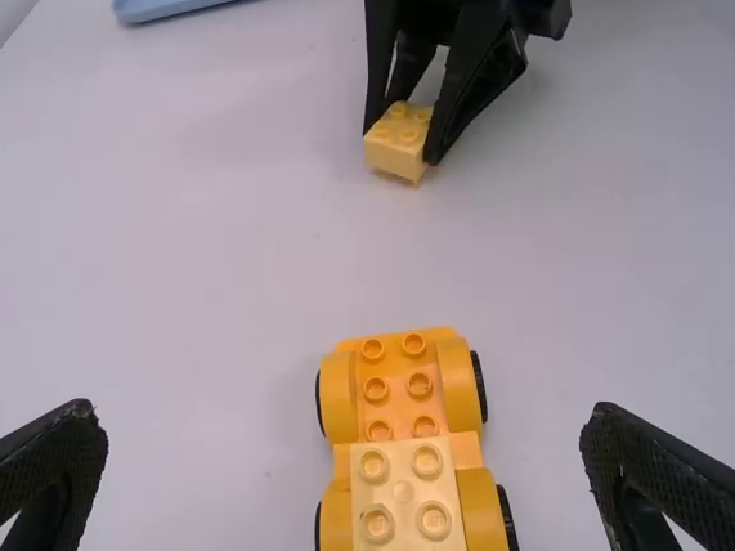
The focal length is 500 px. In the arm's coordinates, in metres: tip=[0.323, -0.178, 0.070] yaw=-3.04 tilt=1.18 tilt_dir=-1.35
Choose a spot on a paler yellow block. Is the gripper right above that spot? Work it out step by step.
Paler yellow block: at (404, 492)
Where the gripper would land: (407, 512)
Gap right in the picture ≈ 0.000 m
Gap up in the picture ≈ 0.006 m
Picture right, in the arm's axes = (cos(yaw), sin(yaw)) = (cos(-3.04), sin(-3.04)) = (-0.995, -0.101)
Picture up, in the arm's axes = (-sin(yaw), cos(yaw)) = (0.101, -0.995)
Move = gap right × picture right + gap up × picture up = 0.000 × (-0.995, -0.101) + 0.006 × (0.101, -0.995) = (0.001, -0.006) m
Goal = tip + move = (0.323, -0.178) + (0.001, -0.006) = (0.324, -0.184) m
Distance to move = √(0.001² + (-0.006)²) = 0.006 m
Lined up (within 0.02 m)? 0.006 < 0.02, so yes
